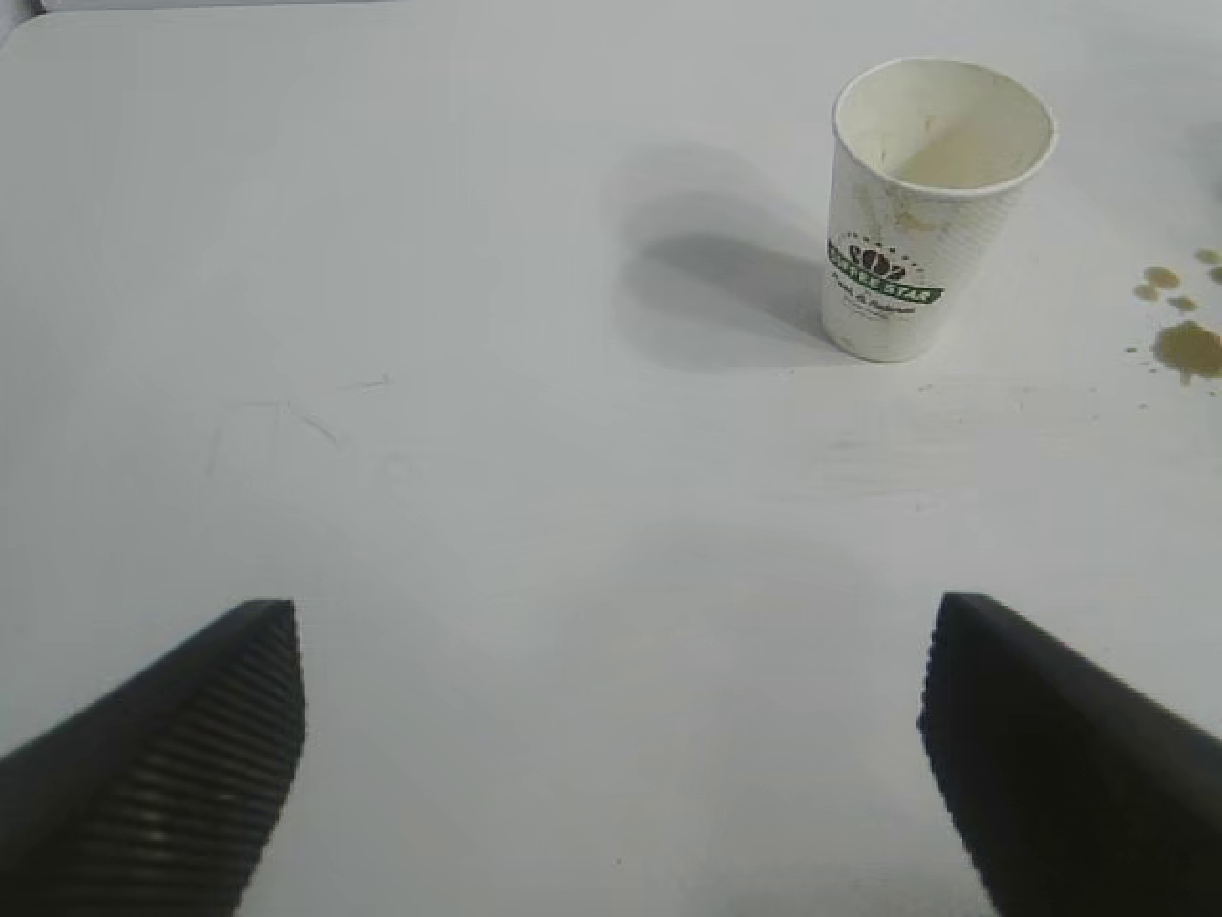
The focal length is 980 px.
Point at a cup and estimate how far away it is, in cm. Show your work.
Position in the image: (940, 138)
Edges: (823, 320), (980, 67)
Span in the image = √((980 − 823)² + (320 − 67)²) = 298 px
Real span ≈ 12.6 cm
Depth = focal length × real span ÷ span in the image = 980 × 12.6 ÷ 298 = 41.4 cm
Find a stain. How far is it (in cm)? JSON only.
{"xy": [1186, 348], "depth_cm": 46.4}
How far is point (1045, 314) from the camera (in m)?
0.48
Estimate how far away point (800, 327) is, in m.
0.48
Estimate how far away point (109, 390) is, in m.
0.46
